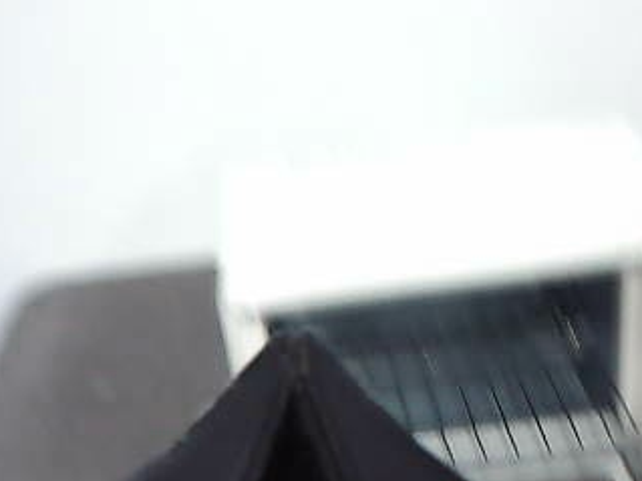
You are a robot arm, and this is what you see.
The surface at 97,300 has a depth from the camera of 103.0 cm.
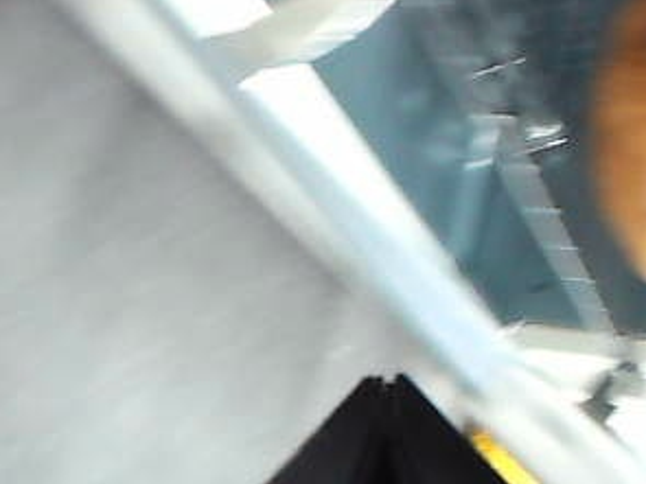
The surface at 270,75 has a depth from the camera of 23.5 cm.
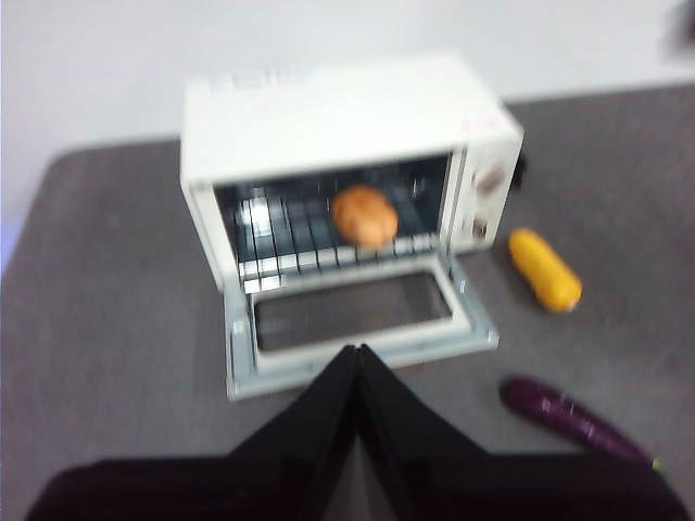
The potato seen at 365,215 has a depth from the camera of 53.8 cm.
